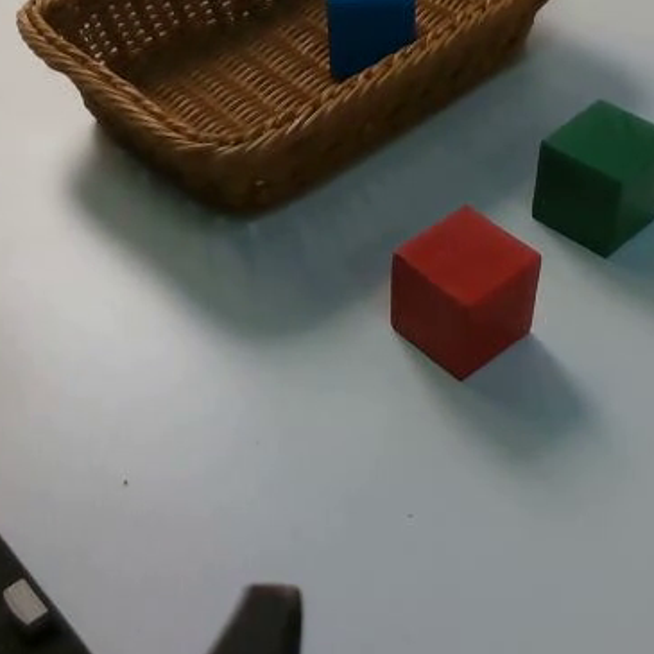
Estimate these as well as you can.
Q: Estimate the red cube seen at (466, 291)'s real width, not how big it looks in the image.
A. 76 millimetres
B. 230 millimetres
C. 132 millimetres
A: A
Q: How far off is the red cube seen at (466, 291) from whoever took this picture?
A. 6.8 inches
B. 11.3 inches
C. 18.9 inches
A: C
